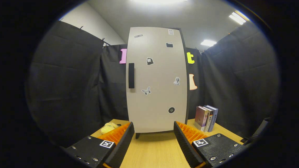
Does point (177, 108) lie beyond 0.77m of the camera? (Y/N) N.
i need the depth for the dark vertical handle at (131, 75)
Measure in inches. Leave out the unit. 14.6
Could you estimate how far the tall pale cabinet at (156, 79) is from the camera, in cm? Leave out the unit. 38.7
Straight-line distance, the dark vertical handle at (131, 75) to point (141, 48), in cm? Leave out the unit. 16.9
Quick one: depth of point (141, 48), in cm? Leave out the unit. 38.9
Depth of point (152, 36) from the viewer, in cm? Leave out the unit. 39.8
